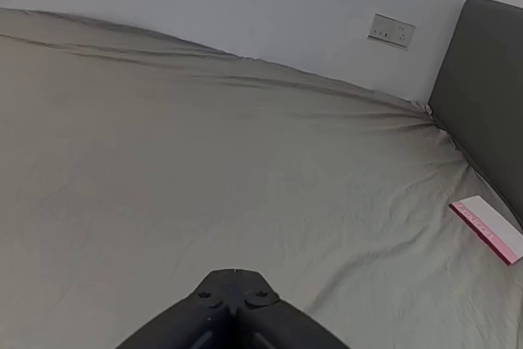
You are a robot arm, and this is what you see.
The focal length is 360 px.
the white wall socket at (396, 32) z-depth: 1306 millimeters
